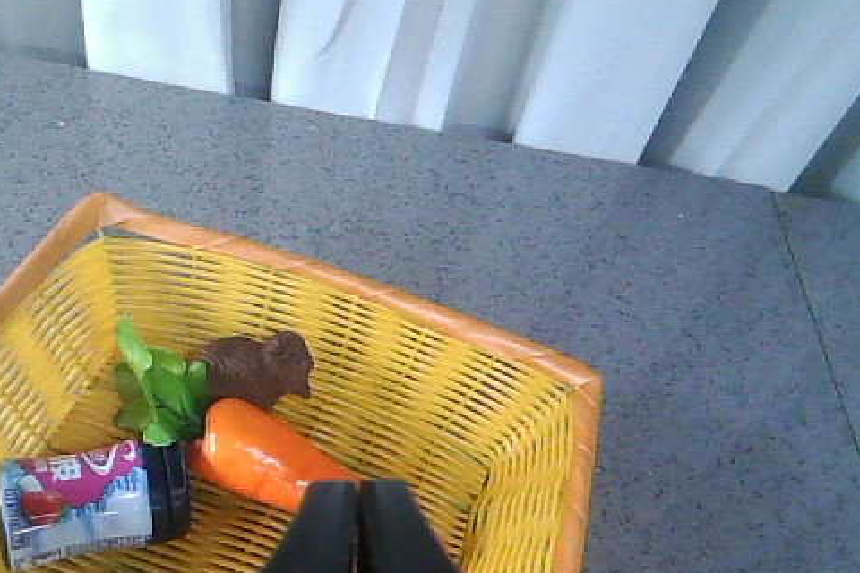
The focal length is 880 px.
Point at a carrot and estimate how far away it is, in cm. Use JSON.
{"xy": [248, 453], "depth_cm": 40.0}
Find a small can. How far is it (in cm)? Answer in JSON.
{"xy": [120, 495], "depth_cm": 38.0}
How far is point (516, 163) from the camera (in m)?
0.646
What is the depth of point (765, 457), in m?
0.520
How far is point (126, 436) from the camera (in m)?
0.445
